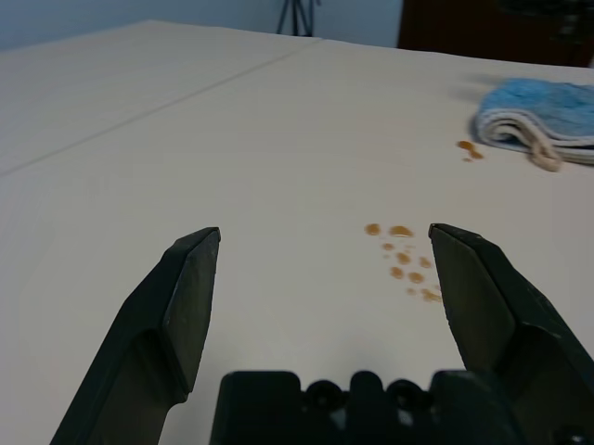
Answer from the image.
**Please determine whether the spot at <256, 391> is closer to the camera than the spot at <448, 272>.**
Yes

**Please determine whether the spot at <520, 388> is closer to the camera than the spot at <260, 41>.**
Yes

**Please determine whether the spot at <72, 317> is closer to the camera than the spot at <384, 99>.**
Yes

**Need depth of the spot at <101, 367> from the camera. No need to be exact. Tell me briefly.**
Maybe 69 millimetres.

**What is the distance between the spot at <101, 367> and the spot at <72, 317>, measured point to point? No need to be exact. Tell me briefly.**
~186 millimetres

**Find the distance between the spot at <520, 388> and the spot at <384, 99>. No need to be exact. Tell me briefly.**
Just about 502 millimetres.

